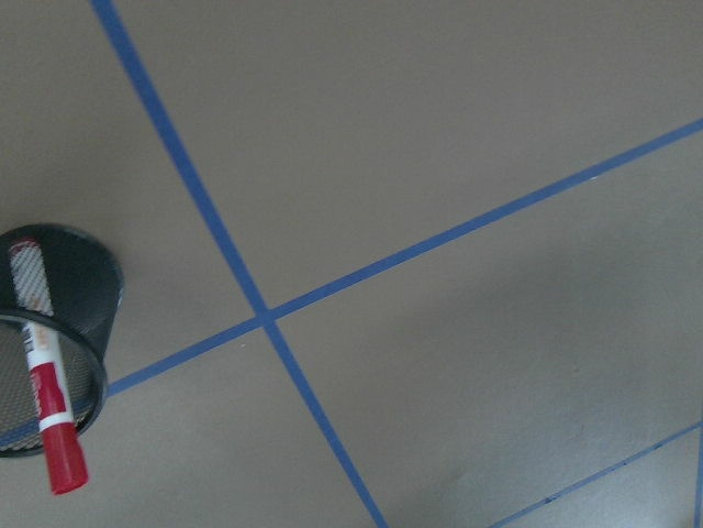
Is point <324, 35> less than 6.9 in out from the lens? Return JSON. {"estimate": false}
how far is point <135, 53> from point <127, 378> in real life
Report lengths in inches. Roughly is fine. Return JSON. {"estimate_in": 9}
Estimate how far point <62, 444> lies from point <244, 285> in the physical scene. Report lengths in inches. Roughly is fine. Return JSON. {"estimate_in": 6}
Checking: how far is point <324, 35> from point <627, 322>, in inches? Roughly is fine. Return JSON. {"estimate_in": 16}
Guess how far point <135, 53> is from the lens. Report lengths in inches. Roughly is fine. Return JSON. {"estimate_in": 11}
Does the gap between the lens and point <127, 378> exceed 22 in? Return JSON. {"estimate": false}
